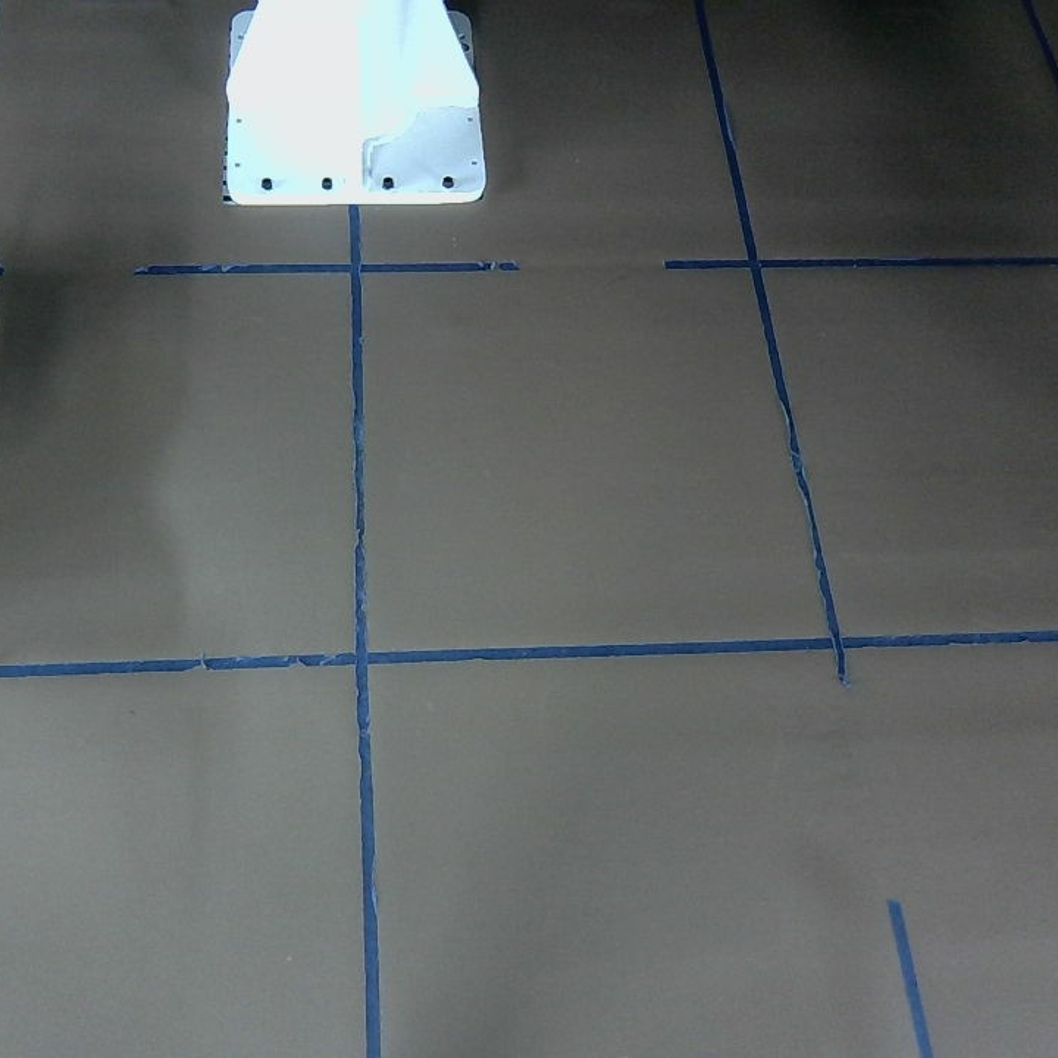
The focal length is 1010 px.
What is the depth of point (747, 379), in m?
0.96
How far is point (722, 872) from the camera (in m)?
0.78
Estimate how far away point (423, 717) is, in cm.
81.4
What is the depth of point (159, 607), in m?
0.84
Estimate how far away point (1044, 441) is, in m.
0.95
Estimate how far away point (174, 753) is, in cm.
79.5
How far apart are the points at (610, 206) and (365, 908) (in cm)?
71.8
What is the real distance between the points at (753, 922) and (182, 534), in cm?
55.4
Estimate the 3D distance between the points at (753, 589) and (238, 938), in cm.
50.5
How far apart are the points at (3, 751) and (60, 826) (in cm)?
7.6
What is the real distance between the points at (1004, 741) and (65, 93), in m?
1.09
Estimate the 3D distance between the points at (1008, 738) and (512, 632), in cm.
41.2
